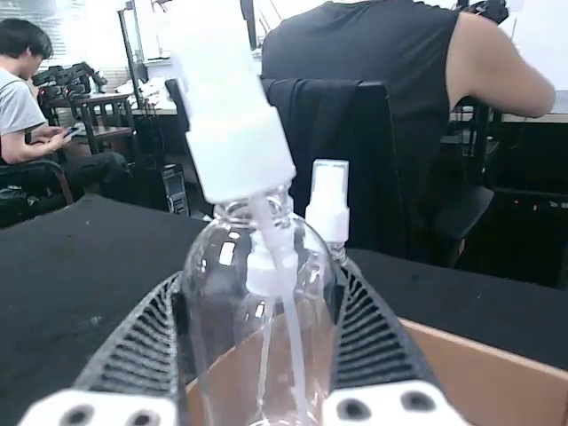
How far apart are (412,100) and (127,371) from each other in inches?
26.39

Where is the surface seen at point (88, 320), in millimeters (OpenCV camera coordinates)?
(-159, 93, 339)

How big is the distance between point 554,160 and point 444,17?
1133 millimetres

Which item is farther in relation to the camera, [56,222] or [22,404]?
[56,222]

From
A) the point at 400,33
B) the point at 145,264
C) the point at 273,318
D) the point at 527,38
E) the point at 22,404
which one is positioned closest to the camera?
the point at 273,318

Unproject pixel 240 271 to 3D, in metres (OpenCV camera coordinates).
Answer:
(-0.011, 0.017, 0.113)

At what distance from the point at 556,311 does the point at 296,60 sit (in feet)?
1.851

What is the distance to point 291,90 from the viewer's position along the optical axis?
61.9 centimetres

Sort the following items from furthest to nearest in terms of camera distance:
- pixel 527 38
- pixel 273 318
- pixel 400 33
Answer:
pixel 527 38 → pixel 400 33 → pixel 273 318

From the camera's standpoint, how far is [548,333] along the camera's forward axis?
299mm

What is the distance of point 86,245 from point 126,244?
0.160 feet

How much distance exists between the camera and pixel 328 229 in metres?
0.207

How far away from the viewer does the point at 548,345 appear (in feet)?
0.945

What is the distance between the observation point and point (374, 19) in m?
0.667

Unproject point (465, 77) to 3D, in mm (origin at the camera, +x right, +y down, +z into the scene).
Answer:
(323, -228, 700)

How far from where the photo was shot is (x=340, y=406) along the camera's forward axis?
0.076 metres

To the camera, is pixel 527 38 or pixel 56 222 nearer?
pixel 56 222

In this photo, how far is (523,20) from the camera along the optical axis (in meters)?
1.499

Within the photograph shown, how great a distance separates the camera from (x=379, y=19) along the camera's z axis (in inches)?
26.16

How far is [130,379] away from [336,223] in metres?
0.140

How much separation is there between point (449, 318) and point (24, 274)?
411 mm

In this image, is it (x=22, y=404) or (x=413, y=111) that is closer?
(x=22, y=404)

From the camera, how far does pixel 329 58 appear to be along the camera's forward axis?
0.689 metres
